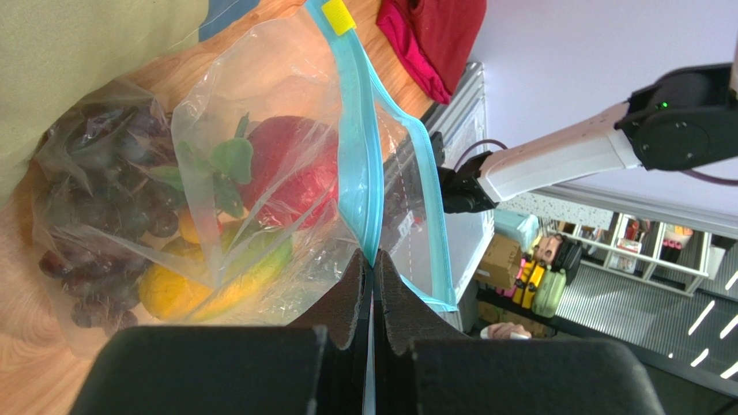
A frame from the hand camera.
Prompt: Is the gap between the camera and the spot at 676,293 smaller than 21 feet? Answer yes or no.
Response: Yes

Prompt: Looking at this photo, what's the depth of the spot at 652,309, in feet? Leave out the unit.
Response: 11.9

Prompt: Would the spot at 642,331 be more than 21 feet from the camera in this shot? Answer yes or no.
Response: No

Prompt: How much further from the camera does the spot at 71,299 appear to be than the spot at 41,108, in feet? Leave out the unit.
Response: 0.3

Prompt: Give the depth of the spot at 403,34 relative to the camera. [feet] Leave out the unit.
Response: 1.6

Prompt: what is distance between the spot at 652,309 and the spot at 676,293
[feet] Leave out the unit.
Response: 0.8

